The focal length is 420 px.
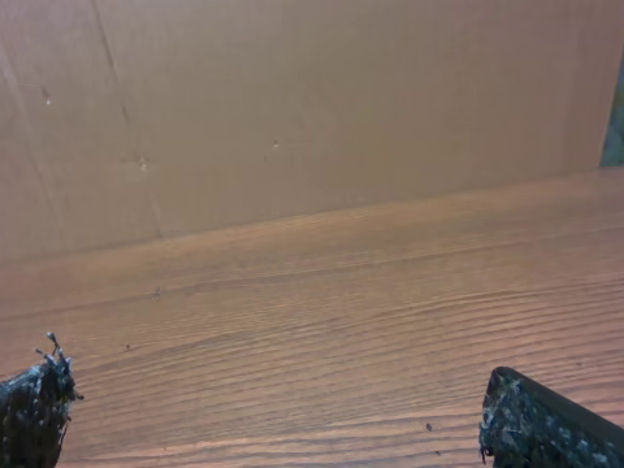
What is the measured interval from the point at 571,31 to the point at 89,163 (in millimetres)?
666

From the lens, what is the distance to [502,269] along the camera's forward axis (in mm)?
444

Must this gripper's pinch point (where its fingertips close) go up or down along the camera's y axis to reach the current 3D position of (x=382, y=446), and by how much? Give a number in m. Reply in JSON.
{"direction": "down", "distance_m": 0.104}

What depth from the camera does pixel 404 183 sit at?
24.71 inches

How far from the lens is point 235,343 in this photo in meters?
0.388

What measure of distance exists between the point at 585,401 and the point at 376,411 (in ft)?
0.453

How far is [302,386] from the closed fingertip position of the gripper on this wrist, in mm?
254

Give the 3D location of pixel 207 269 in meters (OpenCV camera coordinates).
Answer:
(-0.131, 0.045, 0.521)

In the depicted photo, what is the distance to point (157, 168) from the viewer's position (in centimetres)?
58.6

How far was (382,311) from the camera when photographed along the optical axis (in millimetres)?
407

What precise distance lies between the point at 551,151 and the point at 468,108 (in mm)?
145

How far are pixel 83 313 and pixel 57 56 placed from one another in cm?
33.0

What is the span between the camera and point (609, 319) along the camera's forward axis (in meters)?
0.362

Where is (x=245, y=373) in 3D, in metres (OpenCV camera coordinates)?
(-0.057, 0.117, 0.352)

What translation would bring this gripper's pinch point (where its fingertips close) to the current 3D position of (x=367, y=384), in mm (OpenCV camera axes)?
(49, 81, 234)

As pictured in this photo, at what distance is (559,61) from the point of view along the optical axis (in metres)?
0.576

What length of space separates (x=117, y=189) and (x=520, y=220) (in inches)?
21.31

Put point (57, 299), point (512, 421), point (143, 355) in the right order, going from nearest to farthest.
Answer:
1. point (512, 421)
2. point (143, 355)
3. point (57, 299)

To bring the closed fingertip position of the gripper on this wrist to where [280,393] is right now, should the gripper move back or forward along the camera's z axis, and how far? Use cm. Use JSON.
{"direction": "forward", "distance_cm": 23.4}

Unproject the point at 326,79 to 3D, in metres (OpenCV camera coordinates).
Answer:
(0.019, -0.203, 0.558)

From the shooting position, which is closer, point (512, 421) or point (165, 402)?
point (512, 421)

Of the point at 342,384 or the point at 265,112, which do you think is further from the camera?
the point at 265,112

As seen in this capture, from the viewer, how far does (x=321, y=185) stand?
617mm

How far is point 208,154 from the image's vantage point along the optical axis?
1.916ft

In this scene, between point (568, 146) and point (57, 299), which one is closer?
point (57, 299)

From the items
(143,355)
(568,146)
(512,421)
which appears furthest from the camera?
(568,146)

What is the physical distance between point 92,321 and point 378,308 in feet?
1.014
